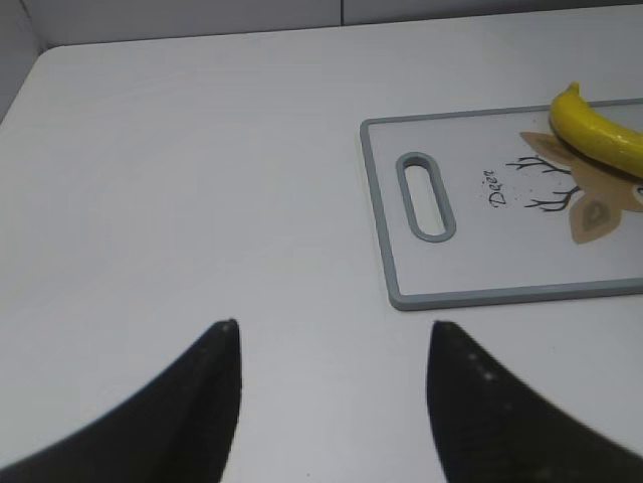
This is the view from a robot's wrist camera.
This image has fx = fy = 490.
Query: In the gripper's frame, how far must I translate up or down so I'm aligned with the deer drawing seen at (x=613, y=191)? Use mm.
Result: 53 millimetres down.
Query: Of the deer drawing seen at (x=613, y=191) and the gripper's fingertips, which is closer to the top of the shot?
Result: The deer drawing seen at (x=613, y=191).
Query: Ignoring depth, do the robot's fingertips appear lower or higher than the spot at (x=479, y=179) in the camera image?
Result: Lower.
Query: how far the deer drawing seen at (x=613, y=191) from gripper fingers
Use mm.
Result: 415 millimetres.
